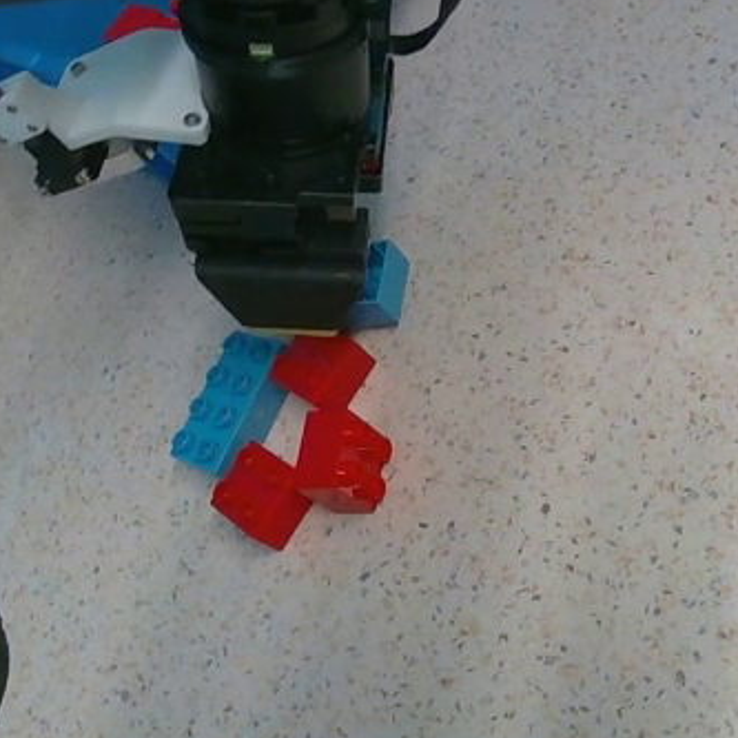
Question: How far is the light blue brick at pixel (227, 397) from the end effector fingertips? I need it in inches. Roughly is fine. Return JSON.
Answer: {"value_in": 12}

